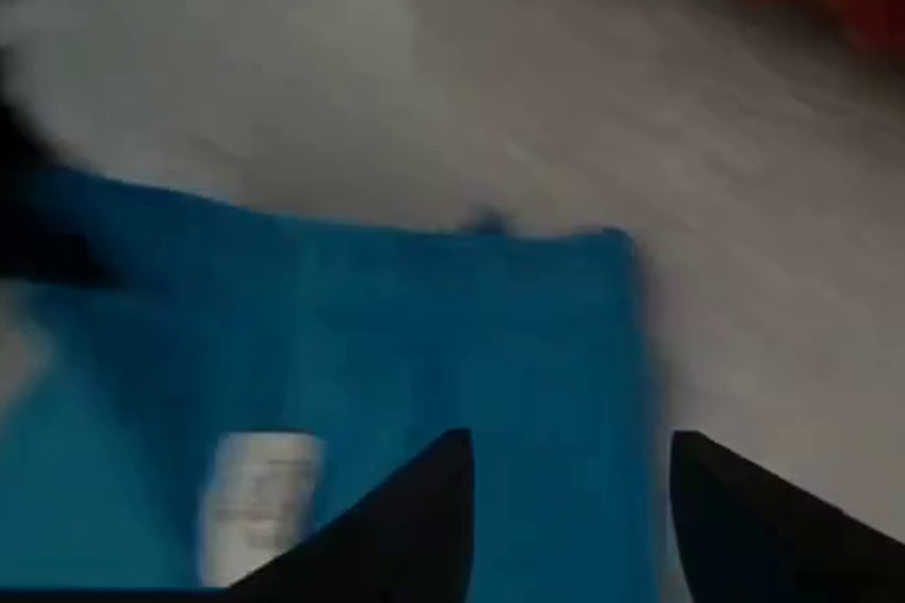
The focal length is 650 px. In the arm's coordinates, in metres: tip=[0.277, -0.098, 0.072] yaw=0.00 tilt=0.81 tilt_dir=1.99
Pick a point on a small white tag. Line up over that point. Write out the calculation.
Small white tag: at (259, 495)
Going straight down, the gripper lands at: (665, 506)
Gap right in the image ≈ -0.123 m
Gap up in the image ≈ 0.006 m
Image right, in the arm's axes = (cos(yaw), sin(yaw)) = (cos(0.00), sin(0.00)) = (1.000, 0.000)
Image up, in the arm's axes = (-sin(yaw), cos(yaw)) = (0.000, 1.000)
Move = gap right × image right + gap up × image up = -0.123 × (1.000, 0.000) + 0.006 × (0.000, 1.000) = (-0.123, 0.006) m
Target = tip + move = (0.277, -0.098) + (-0.123, 0.006) = (0.154, -0.092) m
Length of the move = √((-0.123)² + 0.006²) = 0.123 m
Lined up already (within 0.02 m)? 0.123 ≥ 0.02, so no
